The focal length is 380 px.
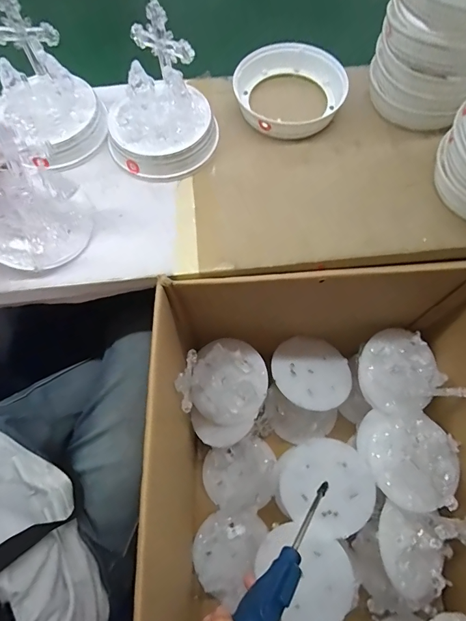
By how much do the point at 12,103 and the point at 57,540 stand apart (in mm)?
551

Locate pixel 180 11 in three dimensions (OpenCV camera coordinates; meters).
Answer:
(-0.104, -0.593, 0.754)

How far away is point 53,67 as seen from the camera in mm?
471

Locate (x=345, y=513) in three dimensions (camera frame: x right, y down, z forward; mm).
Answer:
(158, 285, 534)

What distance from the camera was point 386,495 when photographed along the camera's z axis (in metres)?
0.538

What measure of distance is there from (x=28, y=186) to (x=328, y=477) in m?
0.556

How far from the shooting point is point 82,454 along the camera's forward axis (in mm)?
526

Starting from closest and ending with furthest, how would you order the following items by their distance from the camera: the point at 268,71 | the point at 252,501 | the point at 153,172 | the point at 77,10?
the point at 153,172 → the point at 268,71 → the point at 252,501 → the point at 77,10

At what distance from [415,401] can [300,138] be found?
42.7cm

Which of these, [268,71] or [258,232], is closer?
[258,232]

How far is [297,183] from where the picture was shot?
1.686 feet

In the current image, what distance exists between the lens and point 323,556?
1.718 feet

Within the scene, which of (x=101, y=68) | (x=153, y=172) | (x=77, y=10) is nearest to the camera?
(x=153, y=172)

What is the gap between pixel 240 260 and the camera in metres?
0.481

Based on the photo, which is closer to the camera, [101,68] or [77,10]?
[77,10]

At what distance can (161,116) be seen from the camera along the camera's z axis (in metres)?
0.508

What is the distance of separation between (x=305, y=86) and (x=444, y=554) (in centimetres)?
72.3

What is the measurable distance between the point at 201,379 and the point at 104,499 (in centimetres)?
20.6

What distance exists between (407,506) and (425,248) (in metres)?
0.356

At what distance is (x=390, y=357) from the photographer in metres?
0.584

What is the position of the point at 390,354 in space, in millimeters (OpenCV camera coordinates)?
(242, 68, 585)

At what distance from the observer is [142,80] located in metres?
0.494
